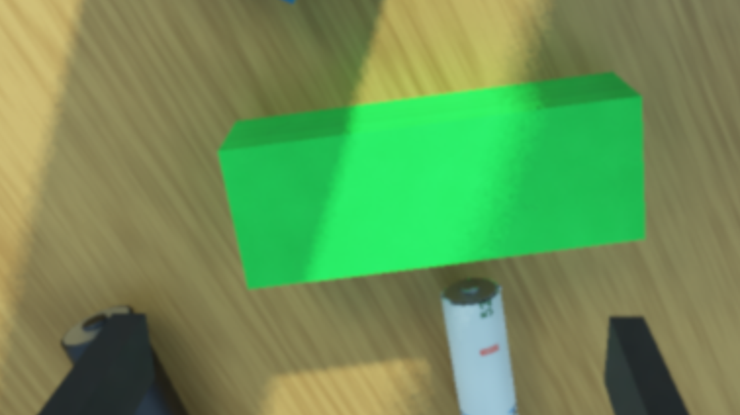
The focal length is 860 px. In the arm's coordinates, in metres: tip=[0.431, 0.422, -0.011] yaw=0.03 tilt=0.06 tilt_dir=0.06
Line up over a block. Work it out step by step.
Block: pixel (437, 179)
Where the gripper would land: (378, 239)
Error right in the picture ≈ 0.013 m
Error up in the picture ≈ 0.013 m
Picture right, in the arm's axes = (cos(yaw), sin(yaw)) = (cos(0.03), sin(0.03)) = (1.000, 0.030)
Picture up, in the arm's axes = (-sin(yaw), cos(yaw)) = (-0.030, 1.000)
Move = error right × picture right + error up × picture up = 0.013 × (1.000, 0.030) + 0.013 × (-0.030, 1.000) = (0.013, 0.013) m
Goal = tip + move = (0.431, 0.422) + (0.013, 0.013) = (0.444, 0.435) m
Length of the move = √(0.013² + 0.013²) = 0.018 m
Lined up already (within 0.02 m)? 0.018 < 0.02, so yes
